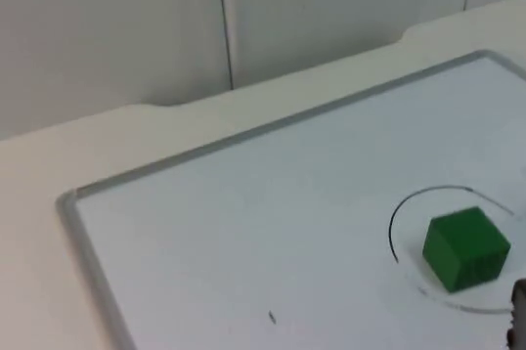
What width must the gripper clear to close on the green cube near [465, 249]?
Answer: 7.1 centimetres
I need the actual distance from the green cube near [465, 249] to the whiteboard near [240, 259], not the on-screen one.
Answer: 20.0 centimetres
